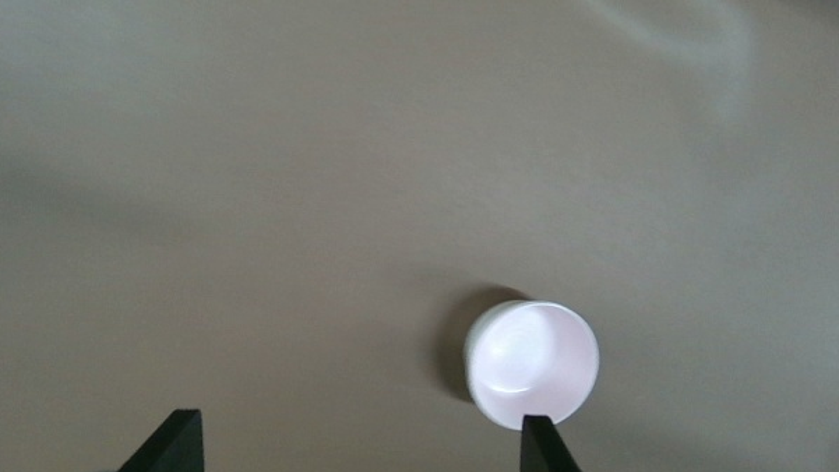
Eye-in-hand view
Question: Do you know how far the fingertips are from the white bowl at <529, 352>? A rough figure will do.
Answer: 15 inches

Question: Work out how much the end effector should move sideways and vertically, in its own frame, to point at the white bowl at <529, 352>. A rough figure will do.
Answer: 5 inches right / 3 inches down

